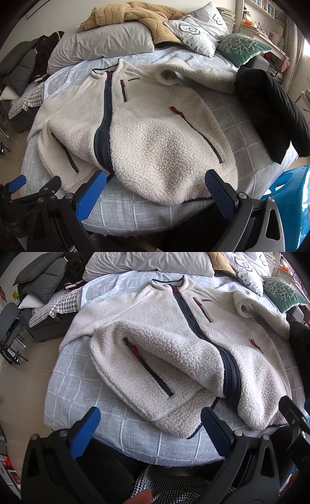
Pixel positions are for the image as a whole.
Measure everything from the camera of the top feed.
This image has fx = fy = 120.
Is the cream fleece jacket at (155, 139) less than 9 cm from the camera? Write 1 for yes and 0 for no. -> 0
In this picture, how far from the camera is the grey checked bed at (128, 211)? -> Approximately 19.2 cm
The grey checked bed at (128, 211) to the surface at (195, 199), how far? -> Approximately 13.0 cm
